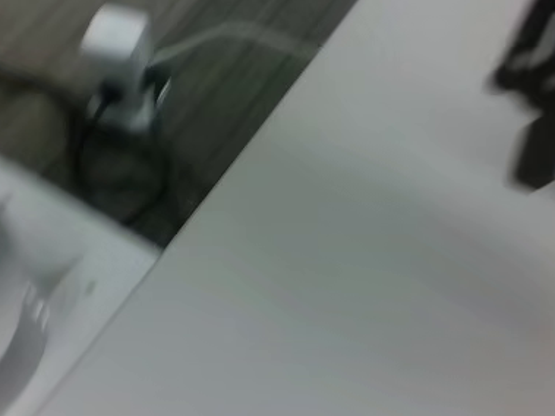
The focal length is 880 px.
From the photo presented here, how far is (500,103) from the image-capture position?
0.366 m

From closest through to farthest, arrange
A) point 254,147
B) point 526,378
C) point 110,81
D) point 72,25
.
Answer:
point 526,378
point 254,147
point 110,81
point 72,25

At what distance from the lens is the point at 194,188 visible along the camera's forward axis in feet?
3.985

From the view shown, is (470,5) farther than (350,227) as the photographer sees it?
Yes

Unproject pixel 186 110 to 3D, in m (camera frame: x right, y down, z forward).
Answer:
(-0.130, -0.140, 1.269)

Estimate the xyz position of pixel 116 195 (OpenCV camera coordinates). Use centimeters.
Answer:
(-22.1, -1.7, 120.4)

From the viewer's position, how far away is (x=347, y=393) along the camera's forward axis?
0.993 ft

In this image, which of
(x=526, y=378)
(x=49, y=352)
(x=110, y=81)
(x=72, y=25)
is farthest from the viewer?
(x=72, y=25)

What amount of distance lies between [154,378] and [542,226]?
154 millimetres

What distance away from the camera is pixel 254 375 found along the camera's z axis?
305 mm

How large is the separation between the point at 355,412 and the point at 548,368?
6.8cm

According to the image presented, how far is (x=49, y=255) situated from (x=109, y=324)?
1.954 feet

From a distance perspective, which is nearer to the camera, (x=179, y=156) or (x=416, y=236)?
(x=416, y=236)

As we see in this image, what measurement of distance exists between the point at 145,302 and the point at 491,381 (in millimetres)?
123

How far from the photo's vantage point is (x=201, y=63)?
1.311 m

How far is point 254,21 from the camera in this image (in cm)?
135.4

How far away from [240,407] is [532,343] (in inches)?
4.06

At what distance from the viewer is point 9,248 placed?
0.753 m

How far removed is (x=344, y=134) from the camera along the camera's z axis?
357 millimetres

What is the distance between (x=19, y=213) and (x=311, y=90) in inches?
23.94

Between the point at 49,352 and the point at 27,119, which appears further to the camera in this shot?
the point at 27,119

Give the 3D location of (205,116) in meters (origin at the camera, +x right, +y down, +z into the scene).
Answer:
(-0.103, -0.132, 1.267)

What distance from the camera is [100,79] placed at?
1.176 meters
